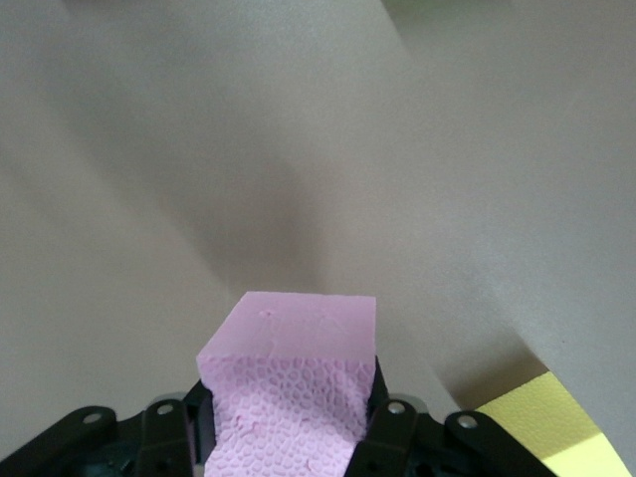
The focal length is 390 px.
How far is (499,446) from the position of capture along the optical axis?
9.5 centimetres

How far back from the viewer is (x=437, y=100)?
0.749 feet

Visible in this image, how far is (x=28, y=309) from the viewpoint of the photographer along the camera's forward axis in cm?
29.0

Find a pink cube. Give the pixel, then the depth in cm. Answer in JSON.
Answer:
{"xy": [293, 397], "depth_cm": 12.5}

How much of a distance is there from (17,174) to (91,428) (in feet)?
0.785

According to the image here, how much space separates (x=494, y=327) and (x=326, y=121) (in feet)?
0.572

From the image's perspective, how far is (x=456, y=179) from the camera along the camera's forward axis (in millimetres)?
238

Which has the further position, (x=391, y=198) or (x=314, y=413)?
(x=391, y=198)

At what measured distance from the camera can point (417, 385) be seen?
0.273 m

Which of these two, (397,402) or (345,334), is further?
(345,334)

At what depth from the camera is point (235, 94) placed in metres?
0.239

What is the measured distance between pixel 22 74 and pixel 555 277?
14.49 inches

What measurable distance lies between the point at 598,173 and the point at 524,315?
98 millimetres

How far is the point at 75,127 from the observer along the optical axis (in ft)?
0.834

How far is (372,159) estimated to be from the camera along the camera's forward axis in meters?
0.240

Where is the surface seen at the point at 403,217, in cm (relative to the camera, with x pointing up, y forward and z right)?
(1.3, 24.6, 5.5)

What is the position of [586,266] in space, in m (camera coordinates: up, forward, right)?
(-0.018, 0.242, 0.171)

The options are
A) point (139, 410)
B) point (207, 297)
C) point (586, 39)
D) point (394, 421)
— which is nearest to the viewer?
point (394, 421)
